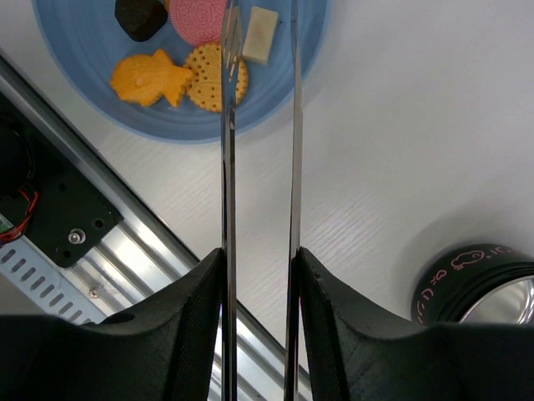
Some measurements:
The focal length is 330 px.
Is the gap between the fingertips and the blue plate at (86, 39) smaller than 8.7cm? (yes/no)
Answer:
no
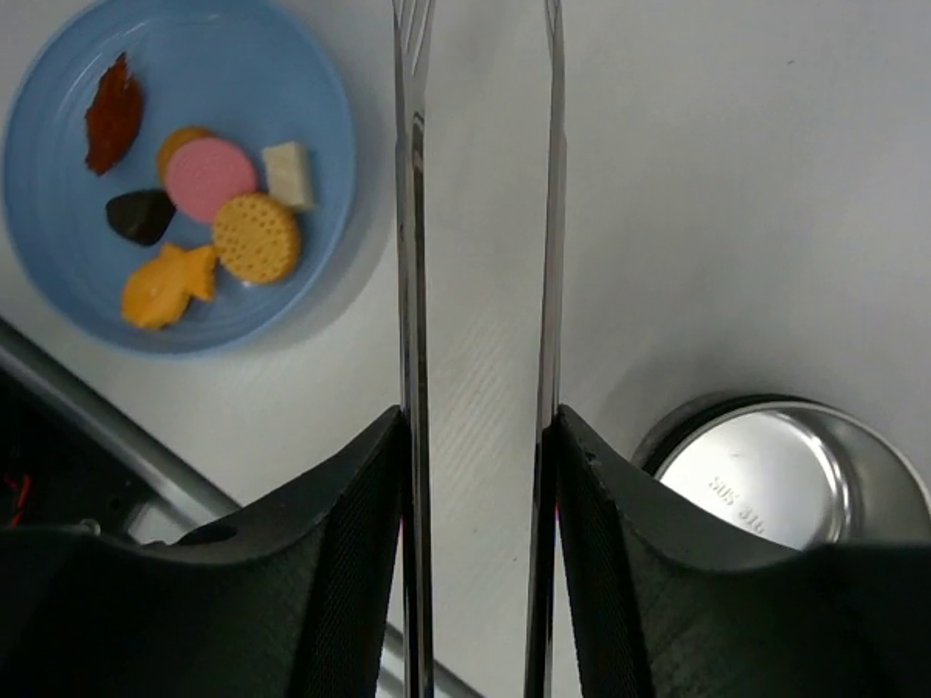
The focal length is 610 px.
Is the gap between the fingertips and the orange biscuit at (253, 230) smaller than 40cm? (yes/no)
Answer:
yes
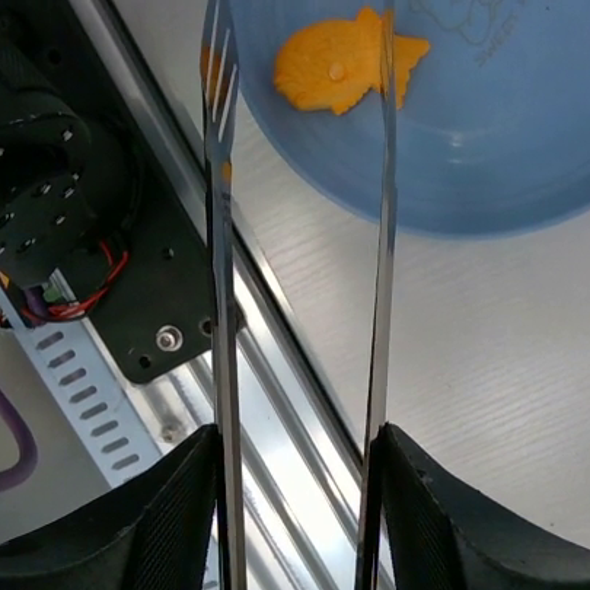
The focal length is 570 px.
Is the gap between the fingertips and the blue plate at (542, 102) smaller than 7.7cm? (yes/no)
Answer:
no
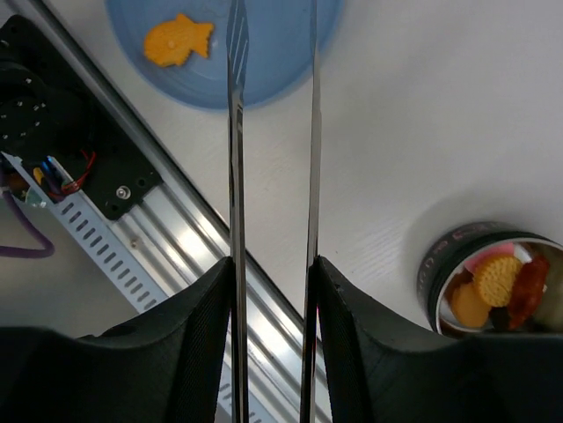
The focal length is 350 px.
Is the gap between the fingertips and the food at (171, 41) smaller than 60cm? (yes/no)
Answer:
yes
